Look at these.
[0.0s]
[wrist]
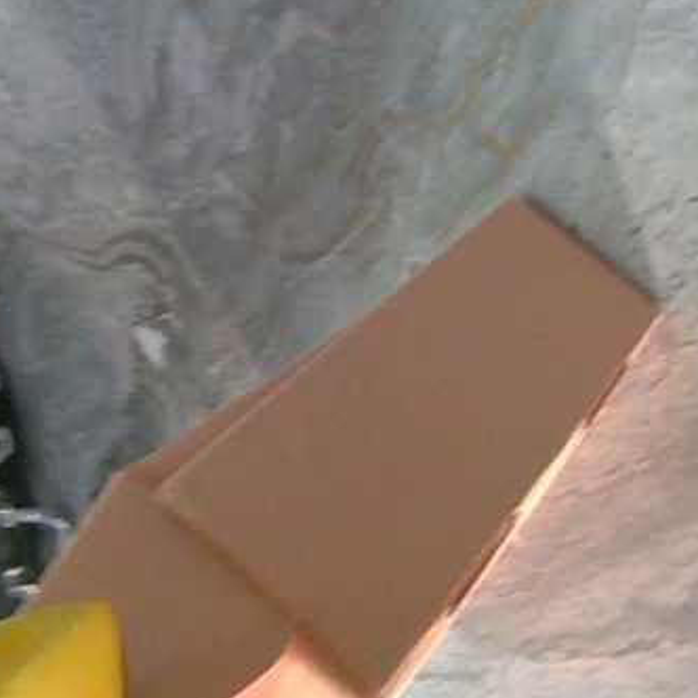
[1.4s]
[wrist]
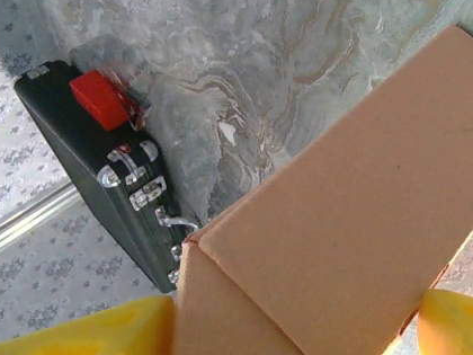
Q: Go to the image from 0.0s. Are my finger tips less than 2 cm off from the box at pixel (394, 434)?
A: Nope
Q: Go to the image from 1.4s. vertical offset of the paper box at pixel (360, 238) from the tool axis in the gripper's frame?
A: Estimate: 1.4 cm up.
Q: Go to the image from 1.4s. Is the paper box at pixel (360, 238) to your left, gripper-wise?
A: Nope
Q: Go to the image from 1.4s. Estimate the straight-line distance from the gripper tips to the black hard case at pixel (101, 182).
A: 37.5 cm in a straight line.
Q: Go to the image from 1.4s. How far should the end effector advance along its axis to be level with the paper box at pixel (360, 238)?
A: Approximately 0.8 cm.
